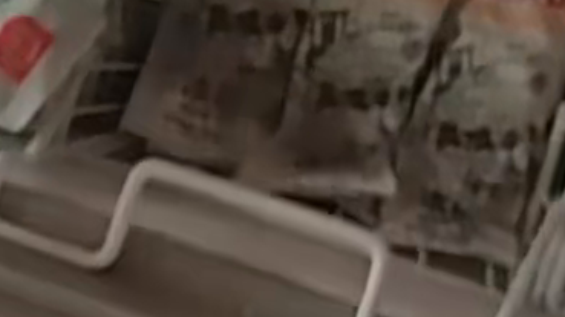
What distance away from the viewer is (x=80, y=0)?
47.3 centimetres

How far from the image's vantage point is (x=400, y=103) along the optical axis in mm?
531

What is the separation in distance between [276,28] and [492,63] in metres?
0.10

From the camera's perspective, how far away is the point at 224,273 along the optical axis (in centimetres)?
40.2

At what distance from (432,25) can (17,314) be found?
0.25 metres

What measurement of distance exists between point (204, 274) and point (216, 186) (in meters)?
0.03

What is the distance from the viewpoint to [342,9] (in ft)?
1.74

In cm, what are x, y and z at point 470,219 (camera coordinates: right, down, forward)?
(8.5, 2.8, 51.7)

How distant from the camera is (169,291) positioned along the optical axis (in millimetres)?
393

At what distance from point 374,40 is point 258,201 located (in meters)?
0.16

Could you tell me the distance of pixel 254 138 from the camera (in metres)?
0.53

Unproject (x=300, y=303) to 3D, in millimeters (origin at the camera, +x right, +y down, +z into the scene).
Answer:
(6, 50, 396)

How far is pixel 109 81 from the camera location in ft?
1.84

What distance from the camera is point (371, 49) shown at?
0.53 metres

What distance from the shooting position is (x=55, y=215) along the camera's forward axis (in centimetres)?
40.1

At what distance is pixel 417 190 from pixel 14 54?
19.4cm

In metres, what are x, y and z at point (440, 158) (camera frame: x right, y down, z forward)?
(0.072, 0.000, 0.524)

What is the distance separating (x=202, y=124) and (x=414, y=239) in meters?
0.11
